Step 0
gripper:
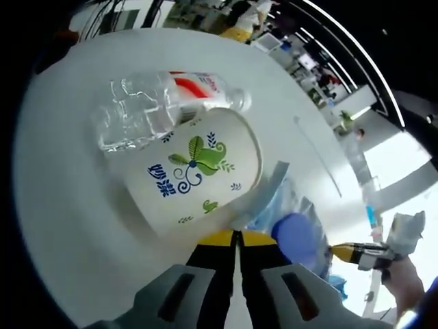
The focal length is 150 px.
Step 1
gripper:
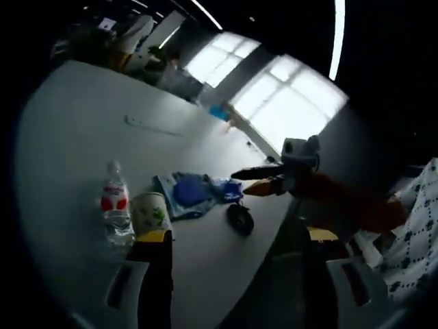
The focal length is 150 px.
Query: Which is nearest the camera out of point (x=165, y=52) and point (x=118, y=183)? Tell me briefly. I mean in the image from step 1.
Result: Point (x=118, y=183) is closer.
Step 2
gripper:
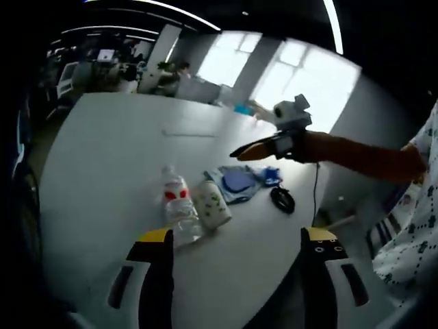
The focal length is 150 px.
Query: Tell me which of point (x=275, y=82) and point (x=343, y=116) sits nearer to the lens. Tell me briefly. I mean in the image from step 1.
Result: Point (x=343, y=116) is nearer the lens.
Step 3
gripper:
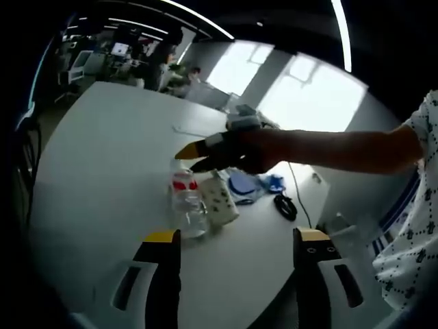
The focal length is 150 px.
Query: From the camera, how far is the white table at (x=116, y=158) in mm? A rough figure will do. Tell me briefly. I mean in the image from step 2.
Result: 285 mm or so.
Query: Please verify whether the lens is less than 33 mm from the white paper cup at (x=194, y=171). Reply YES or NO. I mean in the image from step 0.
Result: NO
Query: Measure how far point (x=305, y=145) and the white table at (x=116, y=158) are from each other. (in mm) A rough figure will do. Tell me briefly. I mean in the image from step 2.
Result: Looks like 450 mm.
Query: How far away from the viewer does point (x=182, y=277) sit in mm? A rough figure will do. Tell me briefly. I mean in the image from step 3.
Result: The depth is 156 mm.
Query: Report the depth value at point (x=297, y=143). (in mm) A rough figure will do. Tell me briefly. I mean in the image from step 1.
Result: 275 mm from the camera.
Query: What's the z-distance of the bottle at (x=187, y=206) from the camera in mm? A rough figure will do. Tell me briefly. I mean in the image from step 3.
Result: Around 216 mm.
